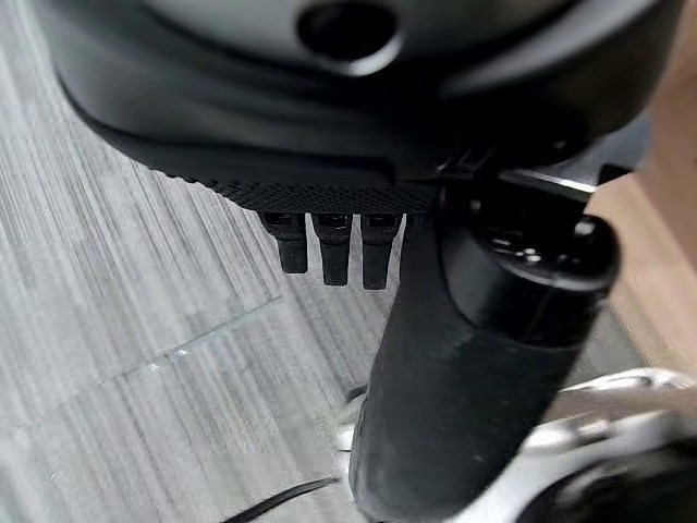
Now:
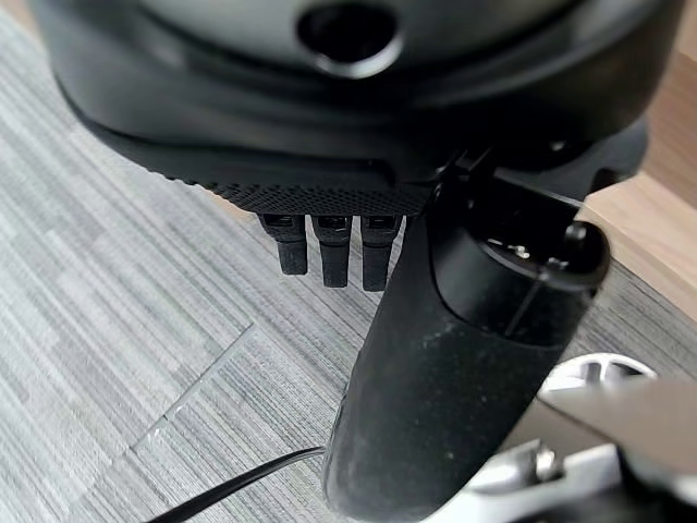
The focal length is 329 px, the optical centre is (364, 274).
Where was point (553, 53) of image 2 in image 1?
on the gripper
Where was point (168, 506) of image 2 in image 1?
[144, 444]
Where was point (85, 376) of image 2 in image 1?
[99, 287]
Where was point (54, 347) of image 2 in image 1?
[76, 247]
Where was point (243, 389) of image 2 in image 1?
[251, 356]
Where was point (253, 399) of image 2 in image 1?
[258, 369]
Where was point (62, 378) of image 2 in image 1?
[75, 281]
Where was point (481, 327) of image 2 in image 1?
on the gripper
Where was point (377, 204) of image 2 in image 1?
on the gripper
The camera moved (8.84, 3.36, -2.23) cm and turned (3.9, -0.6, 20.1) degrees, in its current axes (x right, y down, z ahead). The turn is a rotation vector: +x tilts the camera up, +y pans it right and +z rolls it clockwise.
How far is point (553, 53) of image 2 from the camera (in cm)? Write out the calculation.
Same point in image 1: it moves with the camera, so can't triangulate
Depth by eye ~ 4.5 cm
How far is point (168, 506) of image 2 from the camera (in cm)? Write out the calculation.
Same point in image 1: (144, 444)
Lens distortion: small
Without the rotation = (144, 444) rotated by (-3.9, 0.6, -20.1) degrees = (217, 541)
Parallax in x = 217 - 168 = 49 px
Pixels from centre = 217 - 364 = -147 px
Depth = (focal length * move right - pixels from centre * move ahead) / parallax = (329 * 8.84 - (-147) * (-2.23)) / 49 = (2908.36 - 327.81) / 49 = 2580.55 / 49 = 52.7 cm
